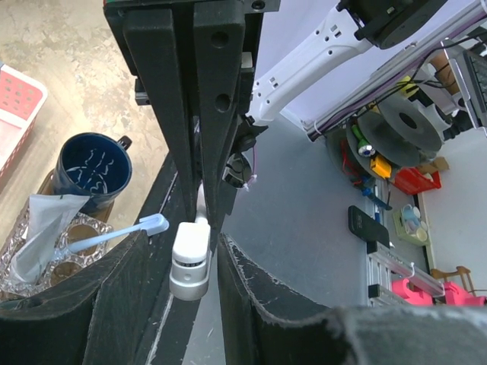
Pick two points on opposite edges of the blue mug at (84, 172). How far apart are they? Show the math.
Actual size ≈ 9.0 cm
Endpoints: (54, 169), (130, 177)
Size in the image = √((130 − 54)² + (177 − 169)²) = 76 px
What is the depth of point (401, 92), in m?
0.87
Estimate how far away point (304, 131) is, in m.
0.88
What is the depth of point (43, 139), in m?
0.50
